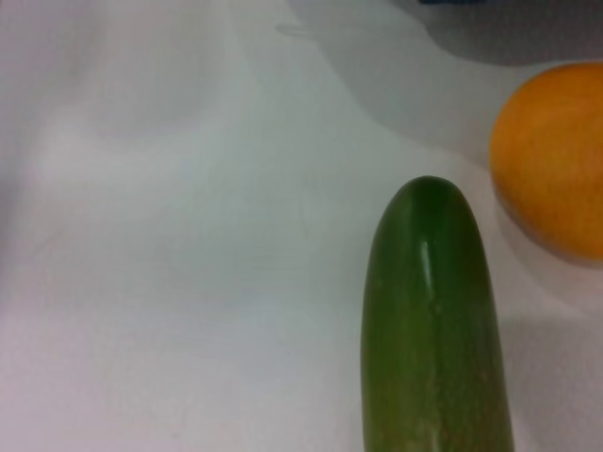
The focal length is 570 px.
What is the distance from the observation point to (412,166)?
0.256m

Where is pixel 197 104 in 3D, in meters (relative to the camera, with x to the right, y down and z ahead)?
(-0.051, -0.057, 0.266)

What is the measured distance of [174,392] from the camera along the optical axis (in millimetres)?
225

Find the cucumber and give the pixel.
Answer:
[433, 330]

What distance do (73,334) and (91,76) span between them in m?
0.121

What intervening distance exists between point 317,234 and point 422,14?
4.85 inches

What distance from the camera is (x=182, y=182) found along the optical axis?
253 mm

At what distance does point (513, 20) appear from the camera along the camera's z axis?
0.279 meters

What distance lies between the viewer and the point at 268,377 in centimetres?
22.7

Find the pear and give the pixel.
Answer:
(551, 155)

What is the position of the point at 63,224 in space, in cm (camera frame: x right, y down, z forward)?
(-10.5, -0.1, 24.6)

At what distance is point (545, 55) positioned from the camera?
27.3 cm

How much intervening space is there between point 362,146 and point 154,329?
120mm

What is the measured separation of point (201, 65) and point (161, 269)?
0.332 feet

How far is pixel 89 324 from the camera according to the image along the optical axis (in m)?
0.233

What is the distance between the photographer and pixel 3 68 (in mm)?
271
